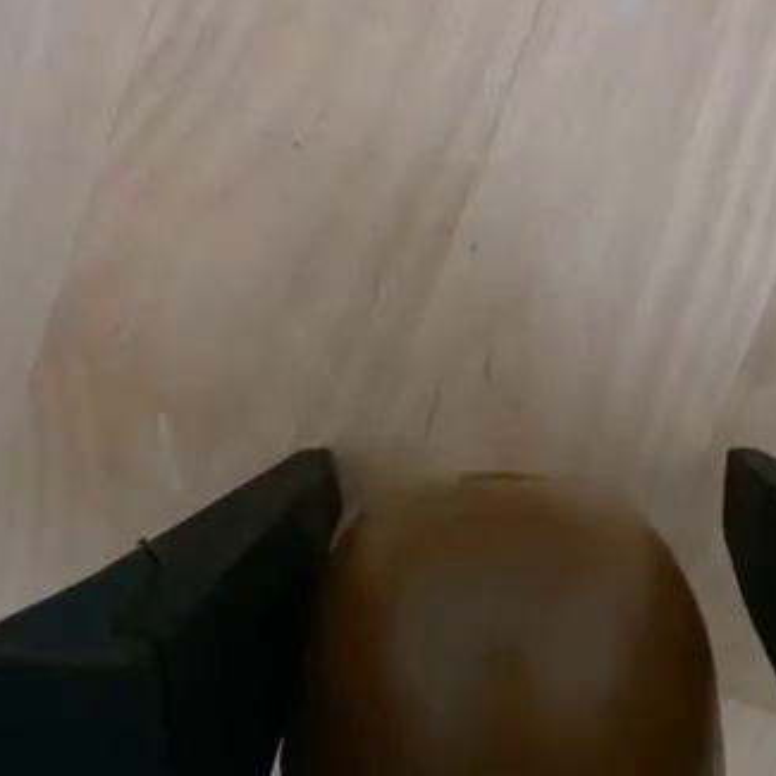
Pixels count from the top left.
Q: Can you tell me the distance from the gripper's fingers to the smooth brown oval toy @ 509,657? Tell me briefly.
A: The smooth brown oval toy @ 509,657 lies roughly 1.5in from the fingertips.
